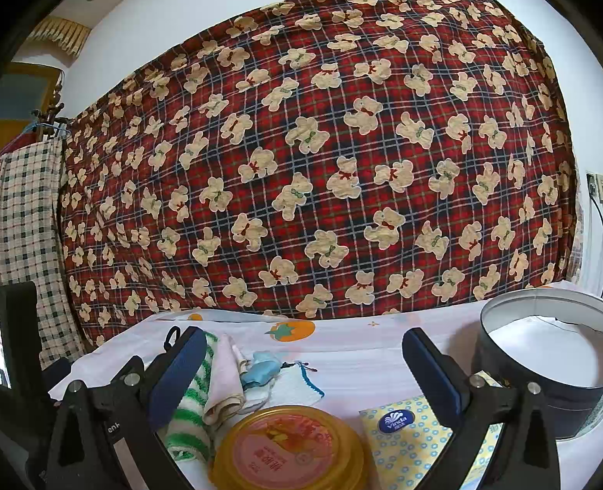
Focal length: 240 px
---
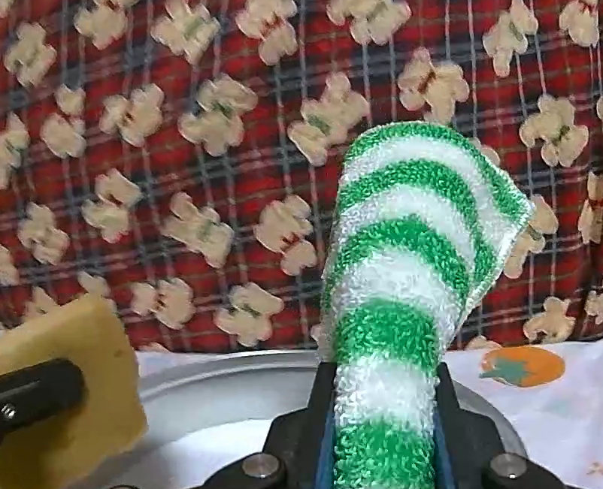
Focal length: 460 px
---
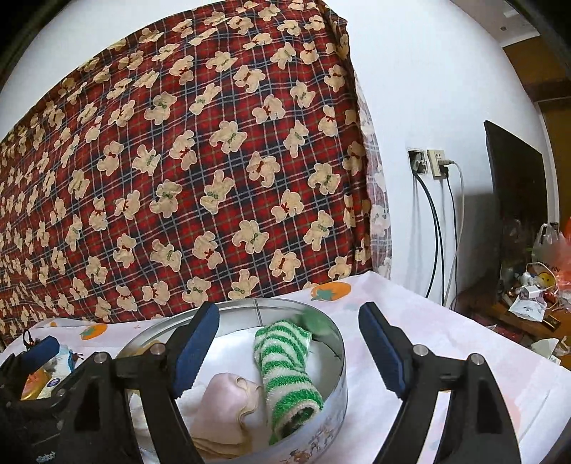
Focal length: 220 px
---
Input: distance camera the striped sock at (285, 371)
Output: 15.3 centimetres
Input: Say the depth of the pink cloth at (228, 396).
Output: 17.3 centimetres
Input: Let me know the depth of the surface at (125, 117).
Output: 31.3 centimetres
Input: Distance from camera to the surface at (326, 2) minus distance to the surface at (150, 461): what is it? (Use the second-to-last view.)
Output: 8.5 centimetres
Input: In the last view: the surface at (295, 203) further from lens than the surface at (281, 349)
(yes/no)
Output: Yes
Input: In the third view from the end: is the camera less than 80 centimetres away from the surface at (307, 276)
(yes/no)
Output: Yes
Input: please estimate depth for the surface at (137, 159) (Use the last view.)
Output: 35.2 centimetres
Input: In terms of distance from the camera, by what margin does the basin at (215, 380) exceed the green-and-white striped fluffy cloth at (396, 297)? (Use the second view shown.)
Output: 23.5 centimetres
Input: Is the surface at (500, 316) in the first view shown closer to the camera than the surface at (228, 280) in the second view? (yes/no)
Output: Yes
